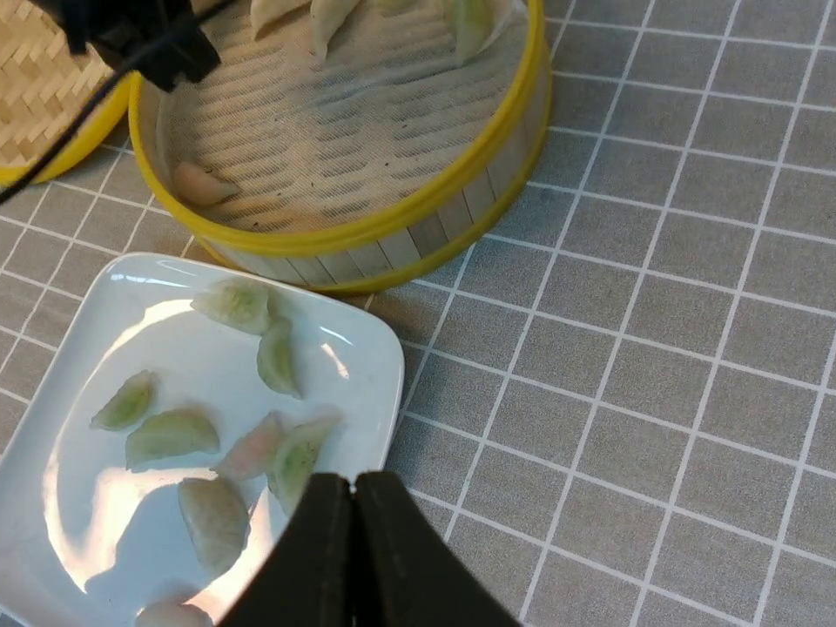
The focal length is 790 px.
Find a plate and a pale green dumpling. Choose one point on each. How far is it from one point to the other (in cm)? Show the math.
Plate: at (77, 554), depth ≈ 48.0 cm
Pale green dumpling: at (174, 434), depth ≈ 47.6 cm
Gap across the image ≈ 9.4 cm
Depth gap = 48.0 - 47.6 = 0.4 cm
Straight-line distance = sqrt(gap across the image^2 + depth gap^2) = sqrt(9.4^2 + 0.4^2) = 9.4 cm
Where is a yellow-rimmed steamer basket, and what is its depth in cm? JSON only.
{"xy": [360, 255], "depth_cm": 44.4}
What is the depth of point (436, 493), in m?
0.43
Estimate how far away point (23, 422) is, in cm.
51.1
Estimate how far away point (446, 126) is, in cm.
47.7
